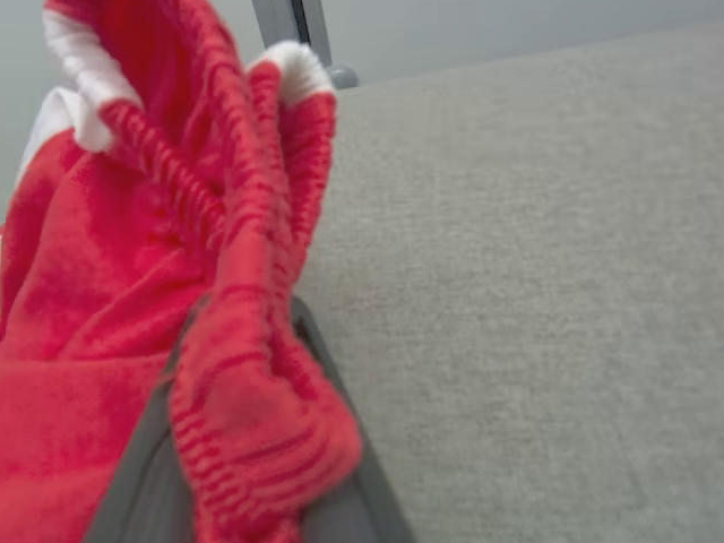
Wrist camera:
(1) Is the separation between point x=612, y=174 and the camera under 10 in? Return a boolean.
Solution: true
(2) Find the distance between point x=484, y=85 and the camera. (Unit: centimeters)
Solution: ~27.2 cm
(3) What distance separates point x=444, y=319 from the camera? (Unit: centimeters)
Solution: ~16.6 cm
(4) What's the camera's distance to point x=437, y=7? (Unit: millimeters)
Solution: ~538 mm
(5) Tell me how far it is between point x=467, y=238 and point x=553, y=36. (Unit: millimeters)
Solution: ~447 mm
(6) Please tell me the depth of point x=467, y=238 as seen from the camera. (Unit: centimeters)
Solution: ~18.9 cm
